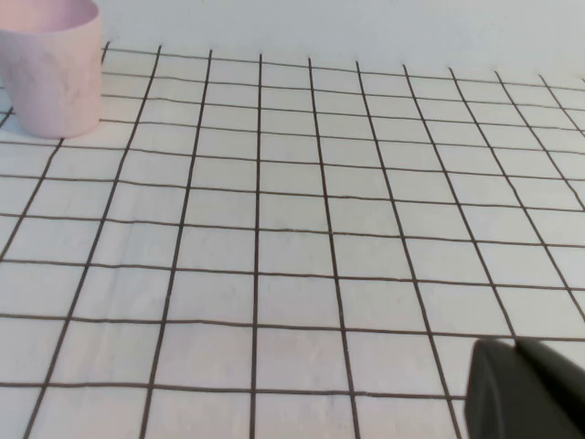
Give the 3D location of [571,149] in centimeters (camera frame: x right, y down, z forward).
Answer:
(26.2, -7.0, 51.0)

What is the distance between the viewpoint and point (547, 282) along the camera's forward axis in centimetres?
38.3

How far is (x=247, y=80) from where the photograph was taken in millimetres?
523

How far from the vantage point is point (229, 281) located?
348 millimetres

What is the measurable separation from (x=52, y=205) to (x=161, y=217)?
0.072m

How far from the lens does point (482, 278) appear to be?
0.377 metres

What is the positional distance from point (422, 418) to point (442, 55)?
0.414m

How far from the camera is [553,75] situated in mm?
611

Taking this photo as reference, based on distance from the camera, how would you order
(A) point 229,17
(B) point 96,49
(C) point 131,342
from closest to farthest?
(C) point 131,342 < (B) point 96,49 < (A) point 229,17

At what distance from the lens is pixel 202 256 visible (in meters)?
0.359

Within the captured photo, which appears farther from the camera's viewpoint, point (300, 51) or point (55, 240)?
point (300, 51)

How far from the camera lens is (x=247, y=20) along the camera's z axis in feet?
1.769

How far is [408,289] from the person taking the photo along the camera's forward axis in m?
0.361

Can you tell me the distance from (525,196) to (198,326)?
288 mm

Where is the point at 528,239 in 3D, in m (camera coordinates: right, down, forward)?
(0.180, 0.010, 0.413)

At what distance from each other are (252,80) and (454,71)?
22.0 centimetres

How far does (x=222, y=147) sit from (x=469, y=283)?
21.5cm

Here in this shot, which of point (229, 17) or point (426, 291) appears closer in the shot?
point (426, 291)

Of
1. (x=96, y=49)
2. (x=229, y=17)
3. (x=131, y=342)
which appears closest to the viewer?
(x=131, y=342)

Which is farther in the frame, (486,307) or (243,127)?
(243,127)

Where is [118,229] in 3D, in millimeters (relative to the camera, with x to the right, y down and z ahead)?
(-110, 2, 366)

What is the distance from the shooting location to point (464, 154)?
48.4 cm

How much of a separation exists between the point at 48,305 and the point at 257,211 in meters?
0.150
